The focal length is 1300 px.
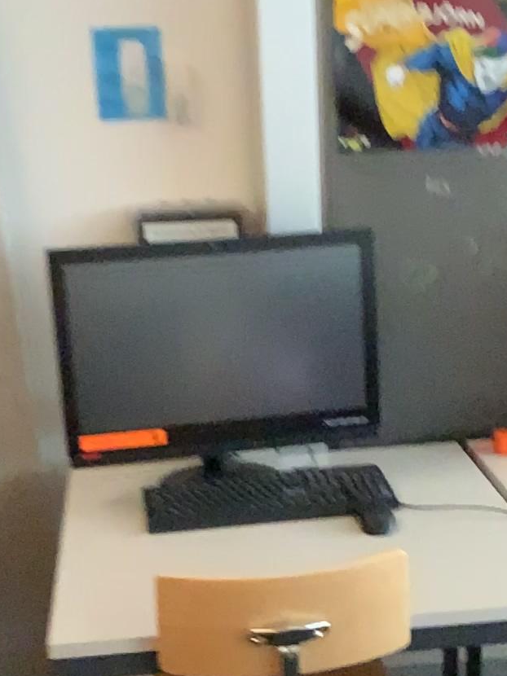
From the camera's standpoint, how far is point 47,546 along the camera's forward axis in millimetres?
2660

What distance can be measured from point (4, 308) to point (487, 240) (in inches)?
38.7

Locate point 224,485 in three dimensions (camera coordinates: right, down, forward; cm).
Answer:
(-5, 28, 245)

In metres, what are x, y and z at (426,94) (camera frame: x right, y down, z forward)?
(0.33, -0.46, 2.54)

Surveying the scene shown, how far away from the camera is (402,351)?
2.64m

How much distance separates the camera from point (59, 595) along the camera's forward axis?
2006 mm

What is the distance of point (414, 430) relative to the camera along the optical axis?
2.66 metres

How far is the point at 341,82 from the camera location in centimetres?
255

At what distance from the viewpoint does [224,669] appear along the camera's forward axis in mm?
1829

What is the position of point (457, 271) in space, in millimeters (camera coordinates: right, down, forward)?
(409, -132, 2626)

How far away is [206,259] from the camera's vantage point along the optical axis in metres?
2.35

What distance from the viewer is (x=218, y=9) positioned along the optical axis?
8.96ft

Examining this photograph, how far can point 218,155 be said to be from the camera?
2801mm
